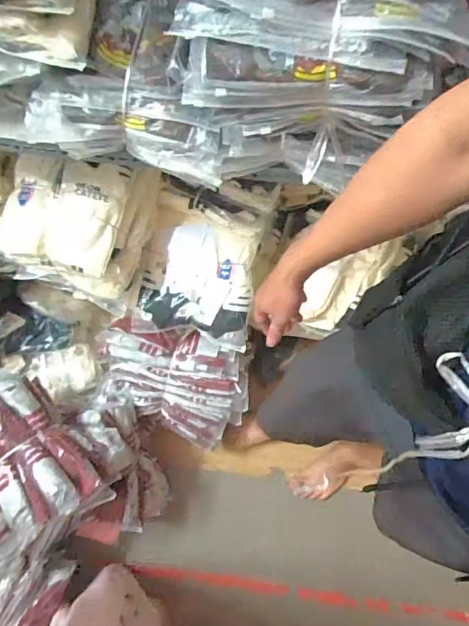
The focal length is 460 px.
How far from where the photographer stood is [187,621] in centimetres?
110.0

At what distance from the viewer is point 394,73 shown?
18.51 inches

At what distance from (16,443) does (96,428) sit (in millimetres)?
159

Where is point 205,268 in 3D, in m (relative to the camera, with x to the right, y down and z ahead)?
(-0.064, -0.096, 0.992)

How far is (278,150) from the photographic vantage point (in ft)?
2.166

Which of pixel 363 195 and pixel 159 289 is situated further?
pixel 159 289

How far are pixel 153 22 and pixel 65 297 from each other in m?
0.790

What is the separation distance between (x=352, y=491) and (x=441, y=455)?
882mm

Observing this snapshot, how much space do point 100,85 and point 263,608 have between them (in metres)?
1.201

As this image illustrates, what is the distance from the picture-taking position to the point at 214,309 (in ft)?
3.281

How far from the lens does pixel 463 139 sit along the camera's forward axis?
0.339 metres

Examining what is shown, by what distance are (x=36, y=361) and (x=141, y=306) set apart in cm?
40.5

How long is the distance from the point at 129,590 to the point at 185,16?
1.100 m

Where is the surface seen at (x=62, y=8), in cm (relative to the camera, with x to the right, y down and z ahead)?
(-19.5, -34.5, 51.7)

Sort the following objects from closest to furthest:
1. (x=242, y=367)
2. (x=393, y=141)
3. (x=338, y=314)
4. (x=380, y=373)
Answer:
(x=393, y=141), (x=380, y=373), (x=338, y=314), (x=242, y=367)

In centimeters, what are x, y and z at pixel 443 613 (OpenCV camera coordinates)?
(50.1, 72.2, 110.4)

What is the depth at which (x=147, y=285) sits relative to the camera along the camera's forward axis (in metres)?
1.022

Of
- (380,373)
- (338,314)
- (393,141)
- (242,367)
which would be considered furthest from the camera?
(242,367)

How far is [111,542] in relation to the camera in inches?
45.43

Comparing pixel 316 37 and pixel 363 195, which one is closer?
pixel 363 195

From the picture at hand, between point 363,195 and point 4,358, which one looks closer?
point 363,195

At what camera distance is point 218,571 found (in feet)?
3.838

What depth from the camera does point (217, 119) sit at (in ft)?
1.945
